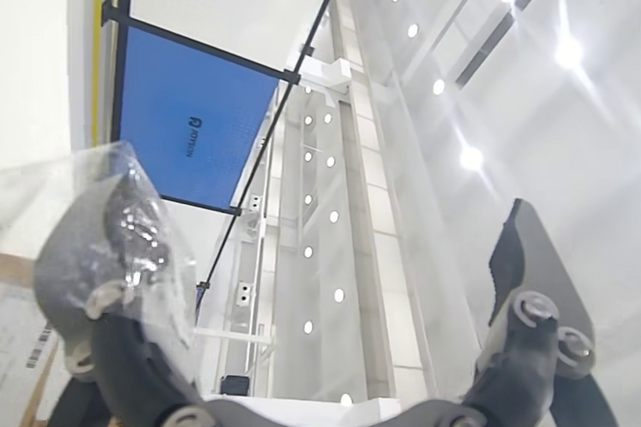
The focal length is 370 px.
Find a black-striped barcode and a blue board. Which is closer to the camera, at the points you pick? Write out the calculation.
Black-striped barcode: pixel (37, 352), depth ~ 22.0 cm
Blue board: pixel (194, 109), depth ~ 259.3 cm
Depths: 22.0 < 259.3
Answer: black-striped barcode
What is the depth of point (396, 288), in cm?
608.6
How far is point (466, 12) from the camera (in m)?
5.70
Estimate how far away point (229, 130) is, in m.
2.72
